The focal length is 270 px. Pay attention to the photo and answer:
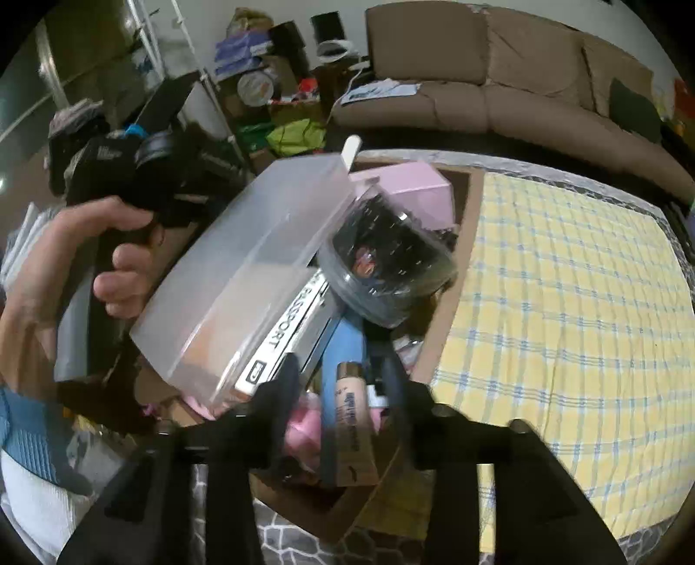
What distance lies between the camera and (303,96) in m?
1.046

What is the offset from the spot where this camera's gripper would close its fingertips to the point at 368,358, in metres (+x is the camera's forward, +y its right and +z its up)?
(0.056, 0.018, -0.012)

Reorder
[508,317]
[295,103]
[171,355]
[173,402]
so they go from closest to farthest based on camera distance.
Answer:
[171,355]
[173,402]
[508,317]
[295,103]

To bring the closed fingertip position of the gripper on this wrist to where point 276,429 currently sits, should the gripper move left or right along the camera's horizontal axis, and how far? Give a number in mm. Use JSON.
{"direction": "left", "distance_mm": 23}

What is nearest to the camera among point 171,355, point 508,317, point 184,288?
point 171,355

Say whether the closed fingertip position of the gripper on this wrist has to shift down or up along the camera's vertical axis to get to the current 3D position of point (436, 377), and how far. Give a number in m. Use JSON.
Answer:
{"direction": "down", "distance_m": 0.044}

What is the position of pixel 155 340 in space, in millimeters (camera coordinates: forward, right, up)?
(126, -107, -29)

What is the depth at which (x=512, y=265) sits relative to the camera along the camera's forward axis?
27.9 centimetres

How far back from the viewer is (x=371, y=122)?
2.863 feet

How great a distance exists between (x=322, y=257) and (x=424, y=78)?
144.6 centimetres

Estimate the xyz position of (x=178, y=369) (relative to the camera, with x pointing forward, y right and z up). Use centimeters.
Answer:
(11.8, -8.5, -4.1)

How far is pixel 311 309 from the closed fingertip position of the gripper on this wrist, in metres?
0.048

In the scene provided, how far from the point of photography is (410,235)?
15.1cm

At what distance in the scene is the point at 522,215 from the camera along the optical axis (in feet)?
1.058

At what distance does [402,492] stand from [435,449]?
0.530ft

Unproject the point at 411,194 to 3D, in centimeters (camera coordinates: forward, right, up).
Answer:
(20.2, 5.6, 7.7)

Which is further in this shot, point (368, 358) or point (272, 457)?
point (368, 358)

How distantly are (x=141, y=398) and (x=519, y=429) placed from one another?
230 millimetres

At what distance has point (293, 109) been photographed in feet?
3.435

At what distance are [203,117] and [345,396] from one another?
1513mm

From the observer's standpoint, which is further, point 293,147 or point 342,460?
point 293,147

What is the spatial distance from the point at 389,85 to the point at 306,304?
1166 millimetres

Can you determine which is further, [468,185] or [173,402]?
[468,185]

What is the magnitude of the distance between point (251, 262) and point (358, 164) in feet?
0.810

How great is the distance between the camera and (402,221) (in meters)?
0.152

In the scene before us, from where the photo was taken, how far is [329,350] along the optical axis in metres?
0.185

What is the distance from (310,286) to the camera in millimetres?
174
